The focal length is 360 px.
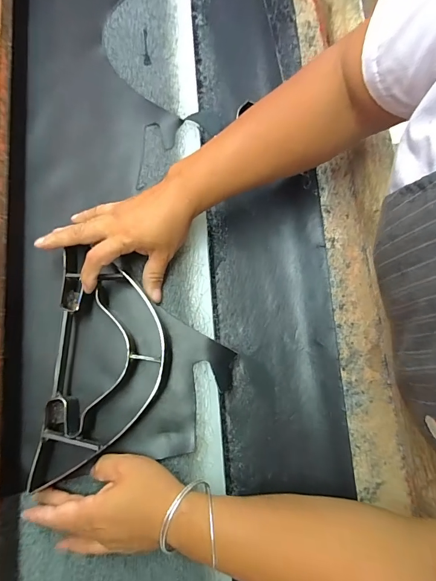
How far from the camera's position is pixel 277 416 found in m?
0.413

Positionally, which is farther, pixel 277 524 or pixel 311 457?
pixel 311 457

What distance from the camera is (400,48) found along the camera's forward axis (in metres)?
0.265

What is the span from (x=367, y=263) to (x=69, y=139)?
16.22 inches

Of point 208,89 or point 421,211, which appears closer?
point 421,211

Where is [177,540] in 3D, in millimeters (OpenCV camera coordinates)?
(-35, 219, 316)

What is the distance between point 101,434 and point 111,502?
8.2cm

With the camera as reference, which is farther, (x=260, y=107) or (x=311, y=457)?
(x=311, y=457)

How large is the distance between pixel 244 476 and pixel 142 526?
134 mm

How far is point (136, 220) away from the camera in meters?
0.377

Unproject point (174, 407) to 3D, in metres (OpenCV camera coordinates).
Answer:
(-0.047, 0.127, 0.391)

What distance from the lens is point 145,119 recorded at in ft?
1.525

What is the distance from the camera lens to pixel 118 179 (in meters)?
0.455

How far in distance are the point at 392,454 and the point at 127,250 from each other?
359mm

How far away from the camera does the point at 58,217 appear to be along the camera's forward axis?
1.480 ft

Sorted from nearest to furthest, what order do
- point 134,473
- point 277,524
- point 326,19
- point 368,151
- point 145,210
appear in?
point 277,524 < point 134,473 < point 145,210 < point 368,151 < point 326,19

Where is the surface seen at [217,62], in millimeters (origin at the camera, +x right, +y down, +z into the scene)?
(-1, -329, 521)

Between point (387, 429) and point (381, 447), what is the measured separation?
0.068ft

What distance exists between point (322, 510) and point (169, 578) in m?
0.175

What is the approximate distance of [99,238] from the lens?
38.7cm

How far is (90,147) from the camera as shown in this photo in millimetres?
468

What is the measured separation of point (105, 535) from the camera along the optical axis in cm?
31.7

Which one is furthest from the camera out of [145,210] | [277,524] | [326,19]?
[326,19]
